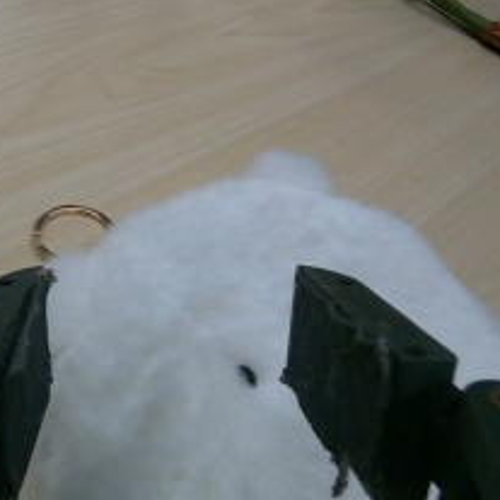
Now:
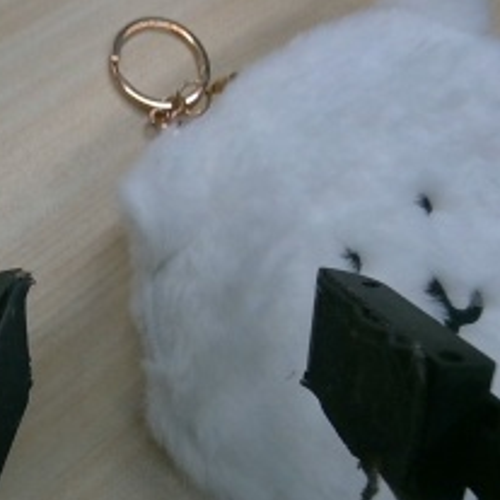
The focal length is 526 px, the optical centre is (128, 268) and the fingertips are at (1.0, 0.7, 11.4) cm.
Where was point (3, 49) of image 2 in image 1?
out of view
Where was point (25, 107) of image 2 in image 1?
out of view
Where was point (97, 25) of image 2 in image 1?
[26, 210]
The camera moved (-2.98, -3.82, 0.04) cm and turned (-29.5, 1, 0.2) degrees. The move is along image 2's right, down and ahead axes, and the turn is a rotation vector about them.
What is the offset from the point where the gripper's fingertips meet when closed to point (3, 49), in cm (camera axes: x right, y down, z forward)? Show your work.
Match in image 1: out of view, so can't triangulate
Estimated depth ≈ 14.3 cm
Right of the camera = (x - centre x) * depth / focal length = (3 - 128) * 14.3 / 526 = -3.4 cm
Down from the camera = (y - centre y) * depth / focal length = (49 - 268) * 14.3 / 526 = -6.0 cm
Offset = (right, down, depth) - fingertips = (-3.4, -6.0, 14.3) - (1.0, 0.7, 11.4) = (-4.4, -6.7, 2.9) cm
If I closed now, would that point be between the fingertips? no
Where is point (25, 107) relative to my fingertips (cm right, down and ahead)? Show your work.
Match in image 1: out of view, so can't triangulate
Estimated depth ≈ 14.2 cm
Right of the camera = (x - centre x) * depth / focal length = (25 - 128) * 14.2 / 526 = -2.8 cm
Down from the camera = (y - centre y) * depth / focal length = (107 - 268) * 14.2 / 526 = -4.3 cm
Offset = (right, down, depth) - fingertips = (-2.8, -4.3, 14.2) - (1.0, 0.7, 11.4) = (-3.8, -5.0, 2.8) cm
If I closed now, would that point be between the fingertips? no
